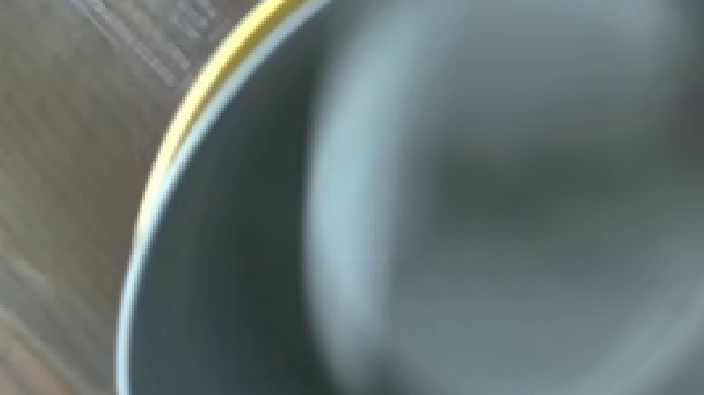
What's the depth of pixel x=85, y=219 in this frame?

Depth: 17.3cm.

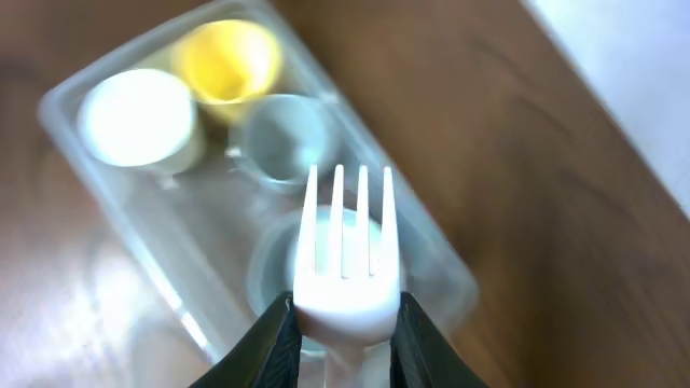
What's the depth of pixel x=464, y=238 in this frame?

Depth: 38.0cm.

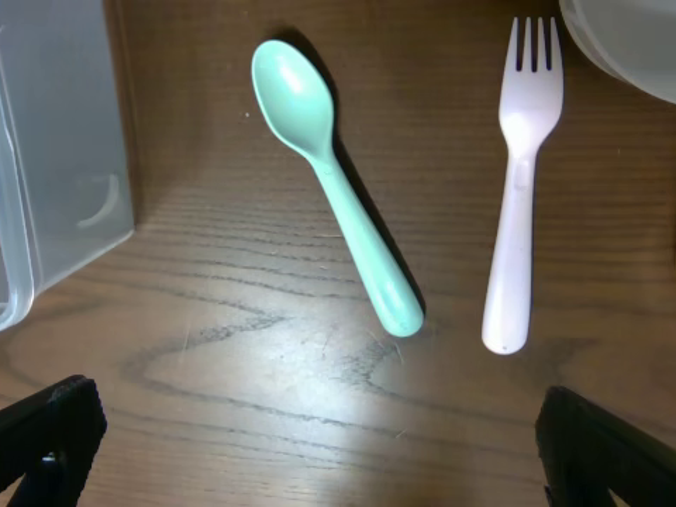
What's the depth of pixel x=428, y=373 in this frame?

Depth: 25.4cm.

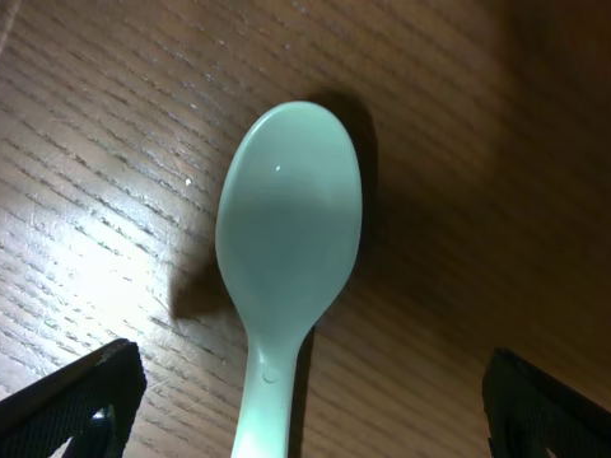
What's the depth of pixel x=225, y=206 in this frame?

Depth: 9.4cm.

